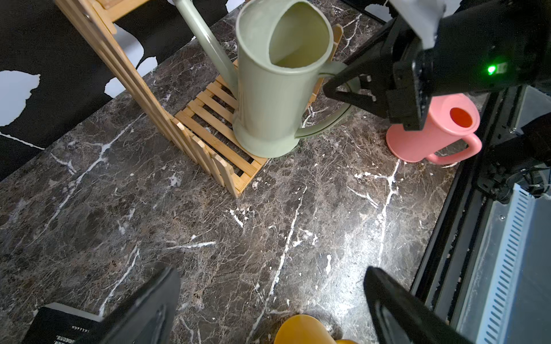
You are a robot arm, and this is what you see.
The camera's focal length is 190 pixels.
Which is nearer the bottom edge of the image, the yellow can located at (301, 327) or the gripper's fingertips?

the yellow can located at (301, 327)

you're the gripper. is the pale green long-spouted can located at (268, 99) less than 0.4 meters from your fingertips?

yes

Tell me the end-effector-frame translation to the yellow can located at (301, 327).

0.044 meters to the right, 0.227 meters down and 0.085 meters forward

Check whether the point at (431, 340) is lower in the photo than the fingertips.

yes

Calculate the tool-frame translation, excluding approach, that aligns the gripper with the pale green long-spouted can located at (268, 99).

0.003 meters to the left and 0.050 meters up

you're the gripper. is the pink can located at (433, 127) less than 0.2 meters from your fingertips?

no

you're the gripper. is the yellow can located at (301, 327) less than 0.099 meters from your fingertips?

no

